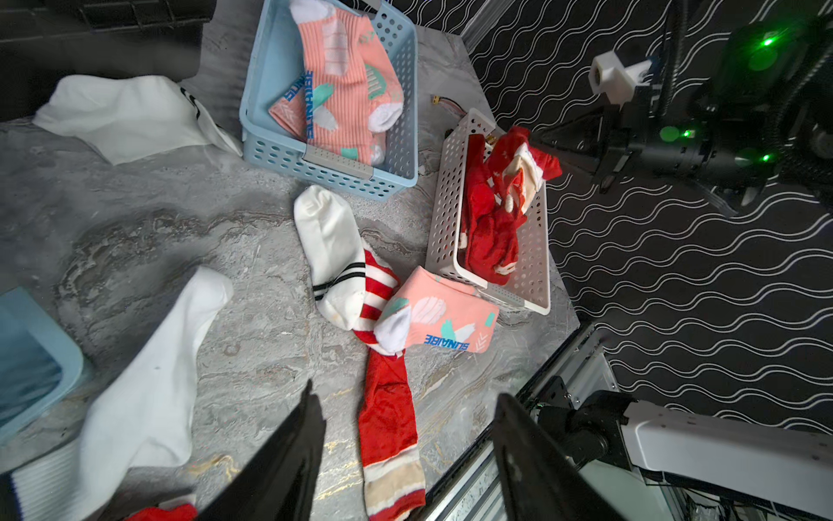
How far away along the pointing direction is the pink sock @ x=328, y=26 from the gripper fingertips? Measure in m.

0.380

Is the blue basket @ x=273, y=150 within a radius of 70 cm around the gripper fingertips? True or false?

True.

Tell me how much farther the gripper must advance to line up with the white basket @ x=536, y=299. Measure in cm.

33.6

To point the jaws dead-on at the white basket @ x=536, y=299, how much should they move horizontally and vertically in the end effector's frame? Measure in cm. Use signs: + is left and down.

-21.1, 20.5

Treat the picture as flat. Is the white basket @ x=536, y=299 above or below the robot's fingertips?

Above.

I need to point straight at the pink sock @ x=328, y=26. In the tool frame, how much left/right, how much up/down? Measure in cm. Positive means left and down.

10.3, -15.4

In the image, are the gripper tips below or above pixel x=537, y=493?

Above.

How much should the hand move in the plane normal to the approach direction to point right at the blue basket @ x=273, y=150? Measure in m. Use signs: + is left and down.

0.153, -0.031

